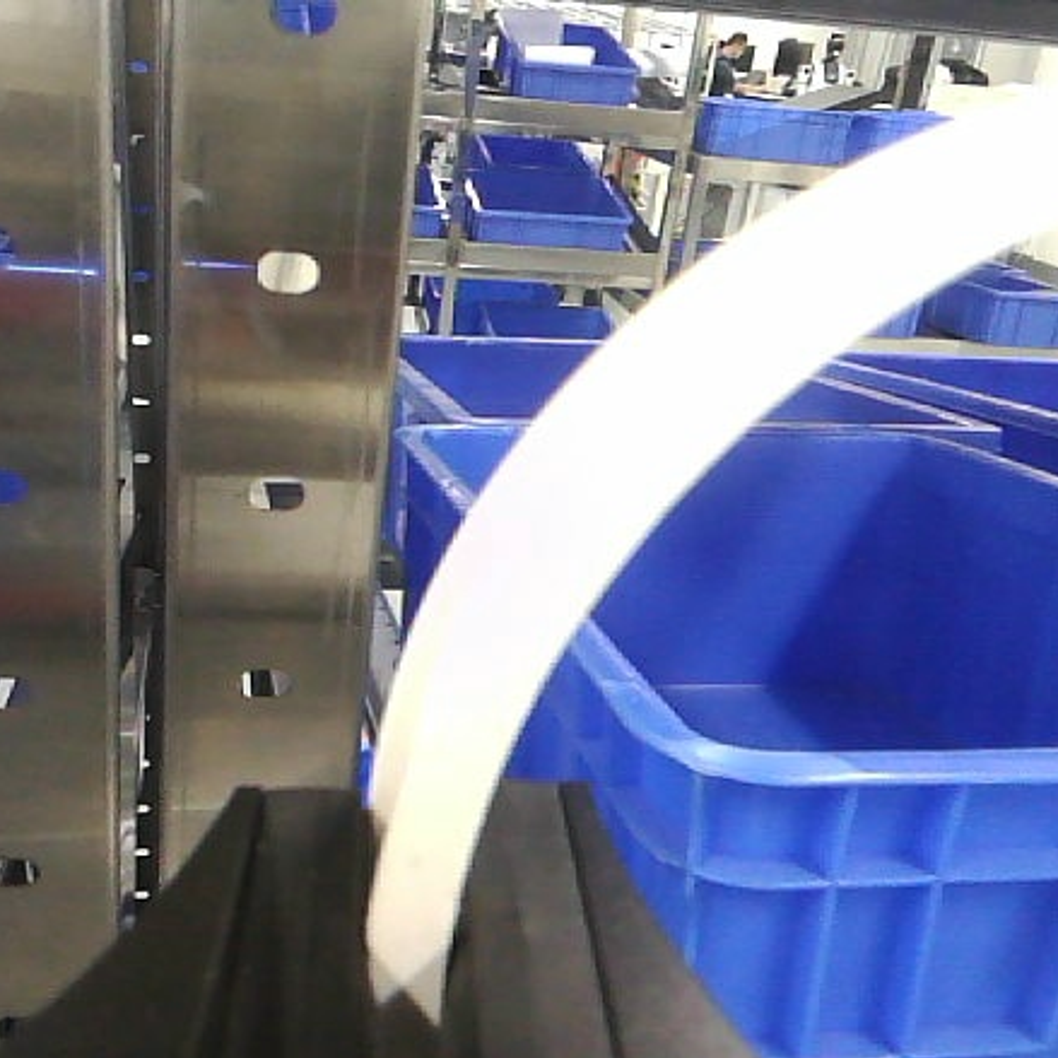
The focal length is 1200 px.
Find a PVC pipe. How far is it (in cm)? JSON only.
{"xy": [704, 338], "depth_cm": 8.8}
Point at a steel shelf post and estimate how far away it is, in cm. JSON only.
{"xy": [6, 485], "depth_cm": 24.4}
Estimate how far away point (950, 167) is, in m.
0.09
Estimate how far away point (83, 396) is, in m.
0.23
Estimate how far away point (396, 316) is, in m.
0.24
